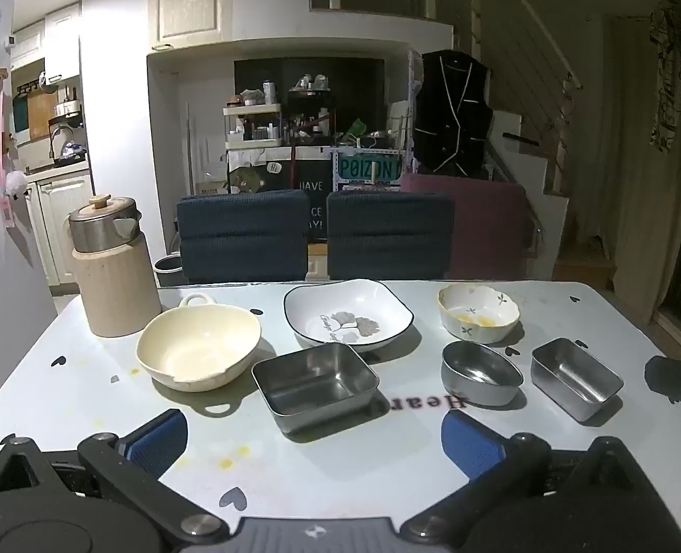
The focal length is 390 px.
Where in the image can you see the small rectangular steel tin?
(576, 378)

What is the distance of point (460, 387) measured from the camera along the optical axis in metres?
0.468

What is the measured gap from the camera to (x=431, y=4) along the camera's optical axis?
177.8cm

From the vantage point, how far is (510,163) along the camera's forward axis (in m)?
2.186

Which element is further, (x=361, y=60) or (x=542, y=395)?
(x=361, y=60)

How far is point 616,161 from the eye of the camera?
2385 mm

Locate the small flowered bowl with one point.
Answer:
[478,313]

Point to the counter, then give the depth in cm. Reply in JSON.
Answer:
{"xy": [58, 401], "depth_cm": 43.2}

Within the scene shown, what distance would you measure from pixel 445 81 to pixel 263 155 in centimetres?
114.5

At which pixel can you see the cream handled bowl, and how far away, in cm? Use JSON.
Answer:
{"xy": [198, 347], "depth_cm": 57.7}

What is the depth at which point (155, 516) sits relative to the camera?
0.180ft

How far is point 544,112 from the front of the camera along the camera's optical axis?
2073mm

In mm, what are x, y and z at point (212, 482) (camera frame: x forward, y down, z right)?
(353, 218, -136)

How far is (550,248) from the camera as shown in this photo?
2478mm

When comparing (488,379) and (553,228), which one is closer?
(488,379)

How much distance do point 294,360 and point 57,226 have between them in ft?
8.256

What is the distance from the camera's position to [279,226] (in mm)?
1106

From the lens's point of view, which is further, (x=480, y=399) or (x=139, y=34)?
(x=139, y=34)

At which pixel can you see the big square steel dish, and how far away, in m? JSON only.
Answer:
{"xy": [314, 385], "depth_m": 0.508}

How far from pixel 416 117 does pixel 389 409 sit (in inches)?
75.95

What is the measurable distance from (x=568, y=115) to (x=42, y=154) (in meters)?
3.796

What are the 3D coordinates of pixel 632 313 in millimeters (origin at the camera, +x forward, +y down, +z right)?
(2340, 197, 2260)

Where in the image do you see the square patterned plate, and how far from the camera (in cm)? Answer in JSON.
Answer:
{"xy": [349, 316], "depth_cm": 67.6}
